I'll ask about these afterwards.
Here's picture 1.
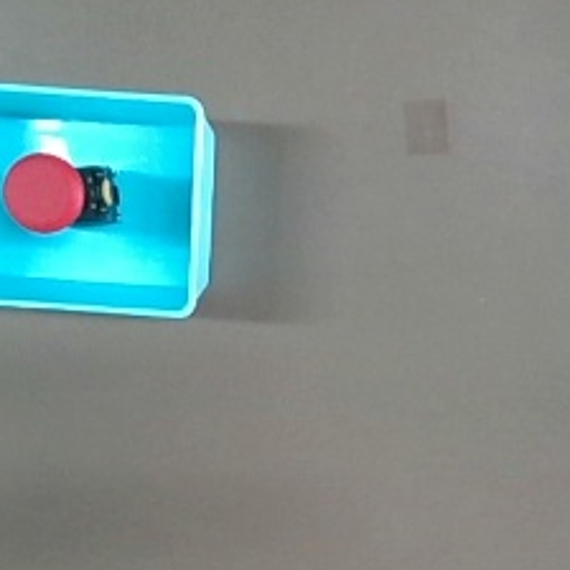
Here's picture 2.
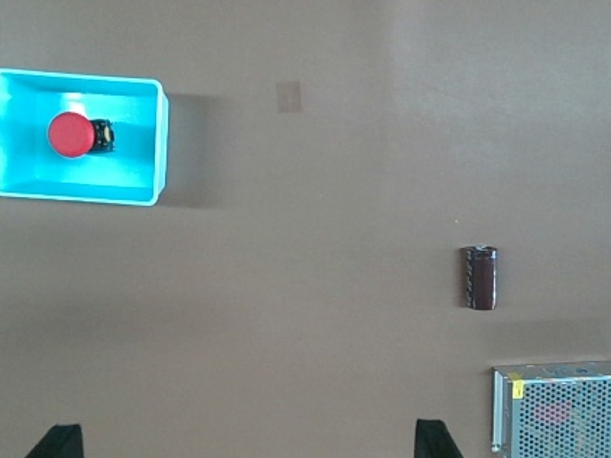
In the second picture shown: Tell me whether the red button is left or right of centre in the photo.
left

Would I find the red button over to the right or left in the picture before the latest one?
left

